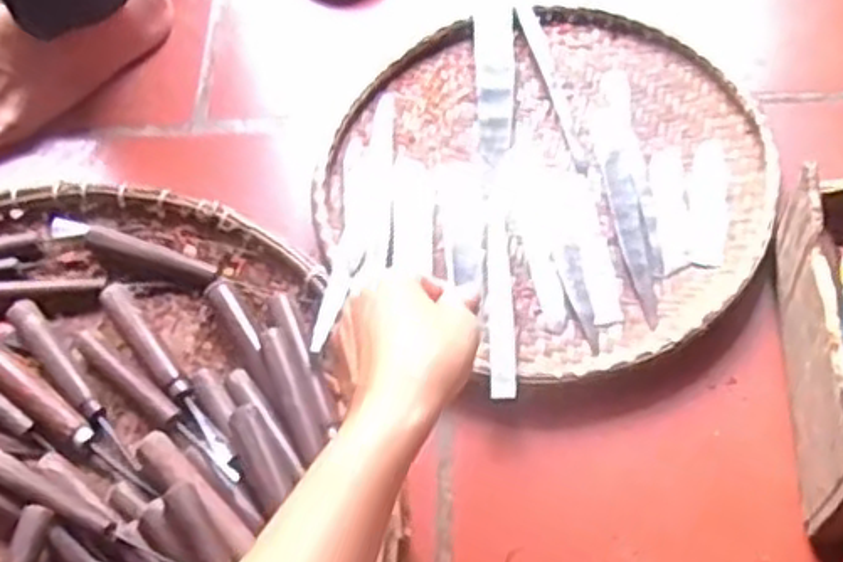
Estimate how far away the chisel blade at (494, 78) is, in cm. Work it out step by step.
Opposite edges: (488, 2), (493, 173)
Actual span ≈ 14.0 cm
Span in the image = √((493 - 488)² + (173 - 2)²) = 171 px
Focal length ≈ 990 px
Distance = focal length × actual span / span in the image = 990 × 14.0 / 171 = 81.1 cm
